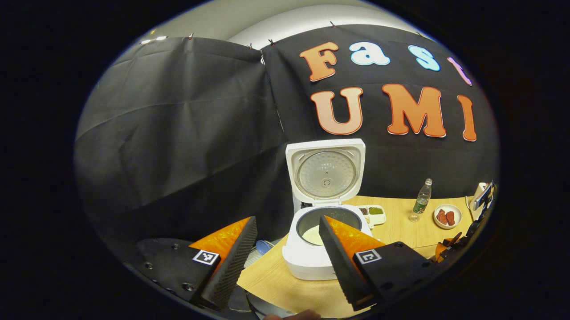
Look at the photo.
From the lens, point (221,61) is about 63.7 centimetres away.
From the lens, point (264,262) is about 39.1 centimetres away.
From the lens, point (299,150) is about 42.2 centimetres away.
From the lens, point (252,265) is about 37.6 centimetres away.
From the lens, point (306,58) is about 74.4 centimetres away.
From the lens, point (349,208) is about 44.3 centimetres away.
